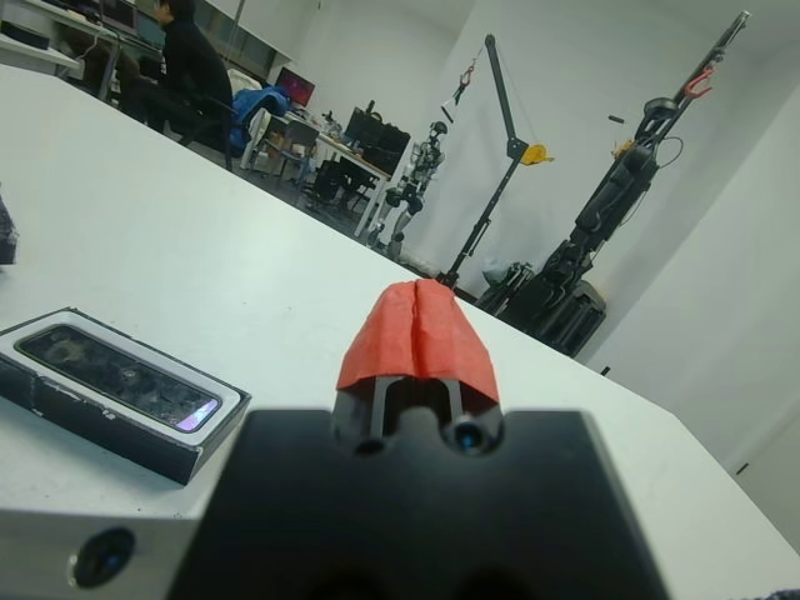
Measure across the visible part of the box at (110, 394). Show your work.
Physical span ≈ 5.3 cm
Endpoints: (89, 440), (137, 341)
Span in the image = √((137 - 89)² + (440 - 341)²) = 110 px
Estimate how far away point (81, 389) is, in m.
0.16
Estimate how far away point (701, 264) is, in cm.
235.2
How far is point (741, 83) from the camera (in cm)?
249.6
